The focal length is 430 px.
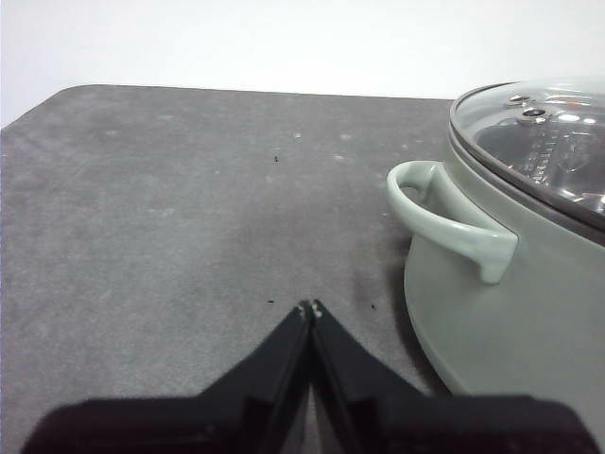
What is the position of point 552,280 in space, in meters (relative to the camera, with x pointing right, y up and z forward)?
(0.092, -0.020, 0.163)

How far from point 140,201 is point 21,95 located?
0.49 m

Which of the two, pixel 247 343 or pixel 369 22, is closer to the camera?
pixel 247 343

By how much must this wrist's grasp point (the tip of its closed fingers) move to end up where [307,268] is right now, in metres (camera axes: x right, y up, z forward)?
(-0.002, -0.006, 0.210)

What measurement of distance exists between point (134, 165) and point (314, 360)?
0.43m

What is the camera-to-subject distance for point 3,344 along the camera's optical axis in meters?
0.26

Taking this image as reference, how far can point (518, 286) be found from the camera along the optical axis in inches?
6.89

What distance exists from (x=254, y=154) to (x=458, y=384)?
372 millimetres

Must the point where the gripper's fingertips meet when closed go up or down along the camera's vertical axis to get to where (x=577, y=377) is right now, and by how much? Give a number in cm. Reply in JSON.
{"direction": "down", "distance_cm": 3.1}

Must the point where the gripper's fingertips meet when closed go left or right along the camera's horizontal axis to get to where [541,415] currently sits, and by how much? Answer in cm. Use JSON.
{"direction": "right", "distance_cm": 2.9}

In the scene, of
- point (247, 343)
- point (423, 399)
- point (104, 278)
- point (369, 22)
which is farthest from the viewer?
point (369, 22)

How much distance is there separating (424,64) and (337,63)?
0.489 ft

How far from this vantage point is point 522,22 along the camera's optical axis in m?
0.70

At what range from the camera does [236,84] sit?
29.12 inches

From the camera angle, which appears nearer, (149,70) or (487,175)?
(487,175)

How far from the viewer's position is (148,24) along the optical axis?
2.227 feet

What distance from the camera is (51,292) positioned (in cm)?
30.4

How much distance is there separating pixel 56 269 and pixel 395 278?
0.26m

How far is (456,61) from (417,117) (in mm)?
153

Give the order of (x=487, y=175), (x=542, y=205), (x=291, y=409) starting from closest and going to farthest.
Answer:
(x=291, y=409)
(x=542, y=205)
(x=487, y=175)

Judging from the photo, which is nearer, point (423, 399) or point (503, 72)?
point (423, 399)

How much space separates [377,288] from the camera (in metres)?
0.33

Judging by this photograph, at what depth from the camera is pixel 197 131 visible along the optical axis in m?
0.57

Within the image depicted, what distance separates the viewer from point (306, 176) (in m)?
0.48

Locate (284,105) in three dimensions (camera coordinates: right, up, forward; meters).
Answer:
(-0.041, 0.197, 0.690)

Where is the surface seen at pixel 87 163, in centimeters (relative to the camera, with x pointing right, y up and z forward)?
(-24.6, 7.2, 47.8)

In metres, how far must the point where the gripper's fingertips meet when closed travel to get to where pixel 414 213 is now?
0.07
